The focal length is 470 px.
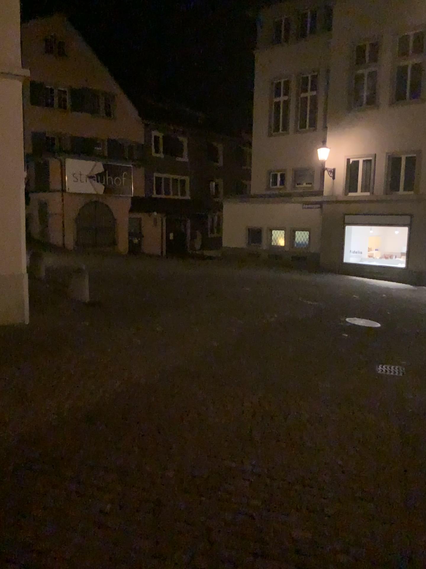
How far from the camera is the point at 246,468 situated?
3.31m

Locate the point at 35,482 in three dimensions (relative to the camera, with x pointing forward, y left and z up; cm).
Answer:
(289, 108, -125)

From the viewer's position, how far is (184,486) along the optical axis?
2986 mm

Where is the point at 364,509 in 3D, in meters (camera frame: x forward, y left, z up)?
(2.91, -0.94, -1.42)

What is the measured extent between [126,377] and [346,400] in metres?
2.31

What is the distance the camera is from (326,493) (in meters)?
3.06

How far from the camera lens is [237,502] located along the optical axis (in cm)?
286

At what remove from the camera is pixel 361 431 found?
13.7 feet

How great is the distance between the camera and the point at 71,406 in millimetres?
4133

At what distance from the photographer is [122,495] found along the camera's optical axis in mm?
2812

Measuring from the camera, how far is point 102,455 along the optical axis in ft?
10.8

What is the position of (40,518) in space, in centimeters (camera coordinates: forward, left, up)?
(253, 92, -128)

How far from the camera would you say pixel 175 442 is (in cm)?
363

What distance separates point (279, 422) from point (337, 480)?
996mm
